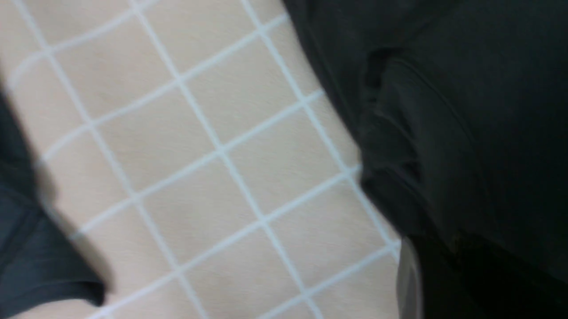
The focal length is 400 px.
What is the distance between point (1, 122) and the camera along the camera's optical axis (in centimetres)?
19.3

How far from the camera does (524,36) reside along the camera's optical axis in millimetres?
171

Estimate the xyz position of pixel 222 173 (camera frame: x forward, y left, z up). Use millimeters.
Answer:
(193, 30, -5)

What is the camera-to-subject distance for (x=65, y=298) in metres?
0.18

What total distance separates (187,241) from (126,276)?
35 mm

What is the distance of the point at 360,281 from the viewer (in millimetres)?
189

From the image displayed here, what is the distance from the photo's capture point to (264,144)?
0.630 feet

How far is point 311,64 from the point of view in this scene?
0.19m

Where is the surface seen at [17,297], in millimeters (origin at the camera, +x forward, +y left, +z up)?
(192, 128, -64)

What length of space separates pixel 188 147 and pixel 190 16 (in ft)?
0.21

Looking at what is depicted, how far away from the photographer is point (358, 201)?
0.19 meters

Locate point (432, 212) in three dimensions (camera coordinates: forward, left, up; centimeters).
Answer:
(17.5, -6.4, -2.1)

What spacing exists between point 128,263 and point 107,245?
1.4 centimetres

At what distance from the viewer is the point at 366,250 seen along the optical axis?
0.19 m

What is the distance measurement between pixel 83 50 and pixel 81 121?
3.4 cm

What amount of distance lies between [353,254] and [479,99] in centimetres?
8.9

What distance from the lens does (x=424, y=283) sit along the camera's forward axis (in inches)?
3.51

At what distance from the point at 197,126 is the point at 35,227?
0.09 m
